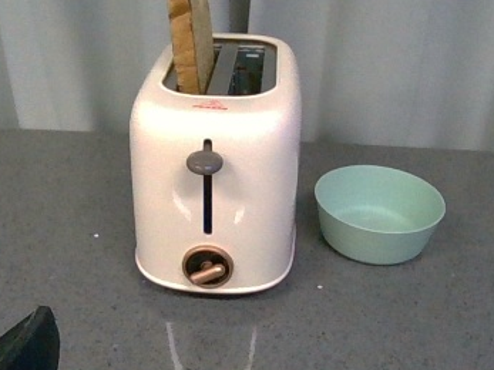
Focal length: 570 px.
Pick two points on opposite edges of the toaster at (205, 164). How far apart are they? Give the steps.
Physical size ≈ 12.1 cm
Edge pixels: (131, 164), (296, 164)
Size in pixels = 296 − 131 = 165 px
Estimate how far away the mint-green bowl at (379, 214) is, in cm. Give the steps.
Physical size ≈ 11.5 cm
Edge pixels: (319, 214), (443, 214)
Size in pixels = 443 − 319 = 124 px
Depth = focal length × physical size ÷ size in pixels = 570 × 11.5 ÷ 124 = 52.9 cm
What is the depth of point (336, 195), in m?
0.58
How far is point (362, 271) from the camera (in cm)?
50.9
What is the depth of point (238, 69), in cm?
49.9
